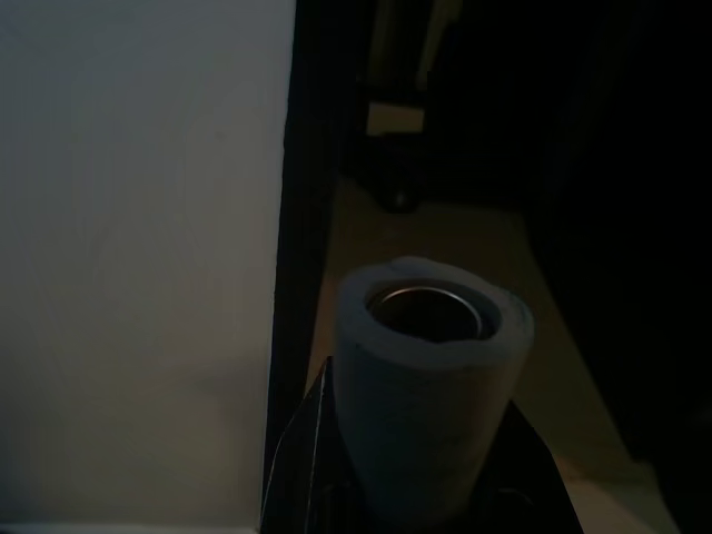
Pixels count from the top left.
[INFO] depth to the point at (x=502, y=334): 6.5 centimeters.
[INFO] the point at (x=369, y=513) depth value: 6.2 centimeters.
[INFO] depth of the point at (x=473, y=300): 7.2 centimeters.
[INFO] dist the point at (x=492, y=293) to the point at (x=473, y=300): 0.3 centimeters.
